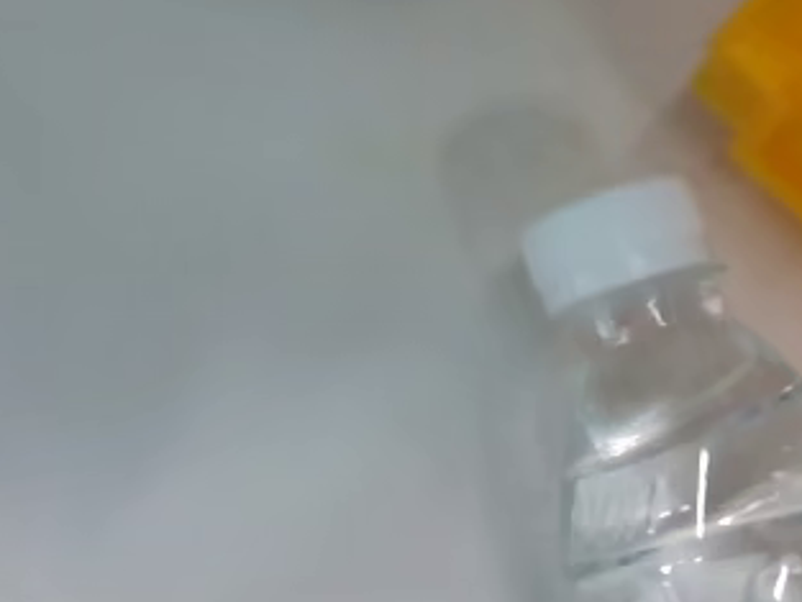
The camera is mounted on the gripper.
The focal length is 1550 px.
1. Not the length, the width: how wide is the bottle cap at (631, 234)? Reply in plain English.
To grasp the bottle cap at (631, 234), the gripper must open about 1.6 centimeters.
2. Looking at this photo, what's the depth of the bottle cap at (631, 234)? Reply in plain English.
By my estimate, the bottle cap at (631, 234) is 27.0 centimeters from the camera.
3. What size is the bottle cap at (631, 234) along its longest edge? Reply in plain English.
The maximum extent of the bottle cap at (631, 234) is roughly 3.2 centimeters.
